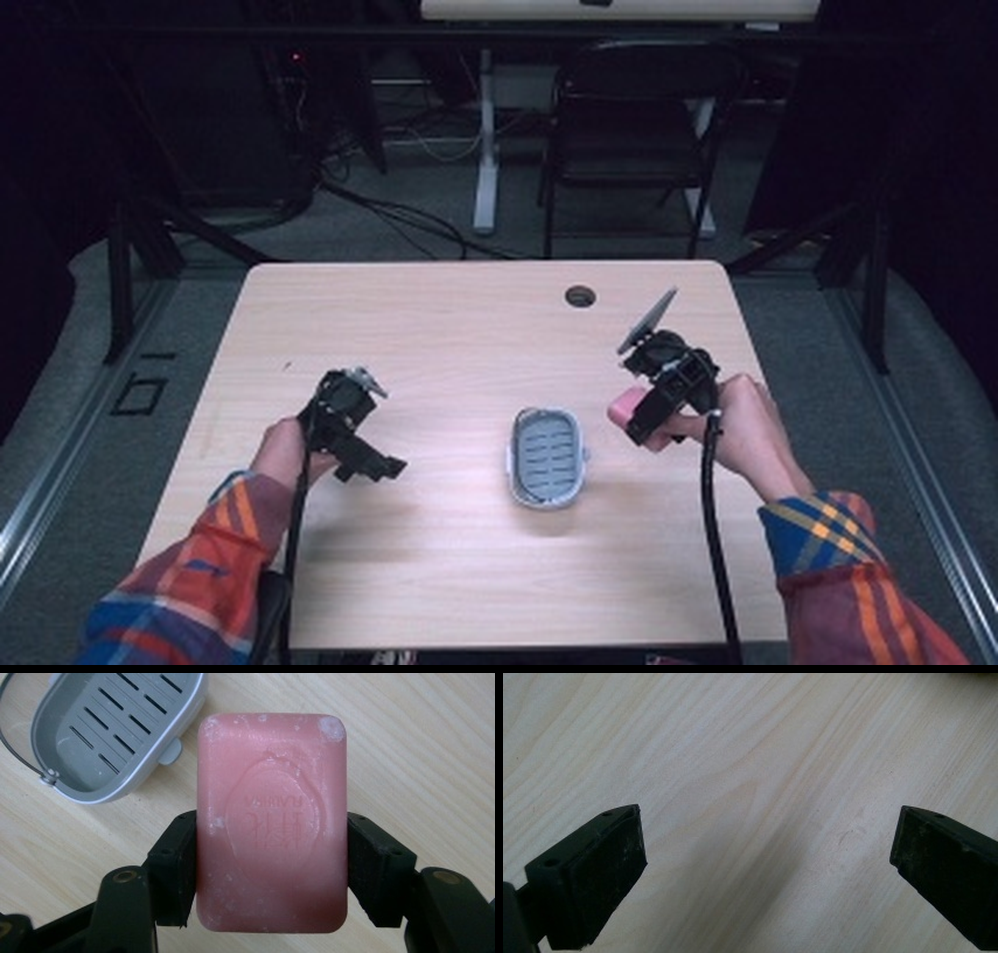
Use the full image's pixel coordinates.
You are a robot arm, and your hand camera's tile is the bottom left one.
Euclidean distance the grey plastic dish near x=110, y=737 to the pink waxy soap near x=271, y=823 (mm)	140
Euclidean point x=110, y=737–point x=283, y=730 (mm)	135
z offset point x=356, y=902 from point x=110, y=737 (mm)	50
